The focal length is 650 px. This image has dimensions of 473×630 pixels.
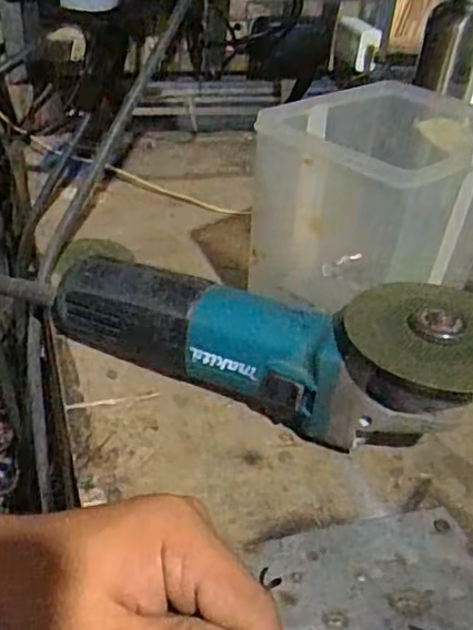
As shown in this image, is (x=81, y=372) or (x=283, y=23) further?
(x=283, y=23)

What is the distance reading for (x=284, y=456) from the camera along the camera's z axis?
385mm

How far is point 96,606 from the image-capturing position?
22.1 cm

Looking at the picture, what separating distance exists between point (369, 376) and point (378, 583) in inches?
4.18

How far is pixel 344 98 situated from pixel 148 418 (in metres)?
0.27

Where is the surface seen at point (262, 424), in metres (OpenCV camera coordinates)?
(0.016, 0.069, 0.406)

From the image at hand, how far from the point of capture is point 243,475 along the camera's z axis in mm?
371

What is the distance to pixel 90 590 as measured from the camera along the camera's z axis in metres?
0.22

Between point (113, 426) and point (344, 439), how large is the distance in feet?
0.46

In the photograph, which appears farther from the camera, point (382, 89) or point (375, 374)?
point (382, 89)

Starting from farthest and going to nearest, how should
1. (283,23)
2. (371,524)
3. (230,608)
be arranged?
(283,23) > (371,524) > (230,608)

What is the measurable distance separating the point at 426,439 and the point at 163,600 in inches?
8.95

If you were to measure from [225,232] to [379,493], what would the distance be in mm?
317

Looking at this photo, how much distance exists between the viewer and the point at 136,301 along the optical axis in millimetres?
410

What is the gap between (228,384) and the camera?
1.323ft

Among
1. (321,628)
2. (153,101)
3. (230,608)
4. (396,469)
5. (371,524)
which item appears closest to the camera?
(230,608)

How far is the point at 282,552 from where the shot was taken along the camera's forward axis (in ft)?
1.07

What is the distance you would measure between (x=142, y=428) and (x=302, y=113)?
239 mm

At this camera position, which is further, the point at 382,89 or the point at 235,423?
the point at 382,89

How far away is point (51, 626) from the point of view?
0.725 ft

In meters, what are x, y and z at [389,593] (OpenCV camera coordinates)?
(0.074, 0.136, 0.311)

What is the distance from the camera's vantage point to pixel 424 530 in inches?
13.61

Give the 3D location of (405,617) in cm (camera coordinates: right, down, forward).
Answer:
(8.0, 14.2, 30.1)
